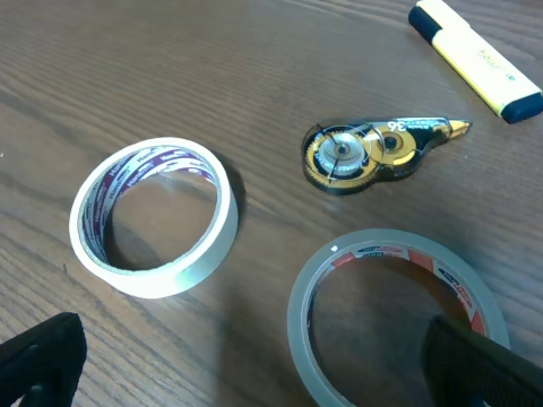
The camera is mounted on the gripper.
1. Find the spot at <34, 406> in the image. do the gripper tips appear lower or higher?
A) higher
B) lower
A) higher
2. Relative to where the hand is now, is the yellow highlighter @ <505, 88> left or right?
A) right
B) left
A) right
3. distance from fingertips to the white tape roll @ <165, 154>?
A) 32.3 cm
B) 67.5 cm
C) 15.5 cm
C) 15.5 cm
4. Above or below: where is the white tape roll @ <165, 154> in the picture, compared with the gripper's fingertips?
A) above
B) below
A) above
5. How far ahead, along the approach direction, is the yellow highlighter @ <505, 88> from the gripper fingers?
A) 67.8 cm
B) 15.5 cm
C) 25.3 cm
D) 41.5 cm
B) 15.5 cm
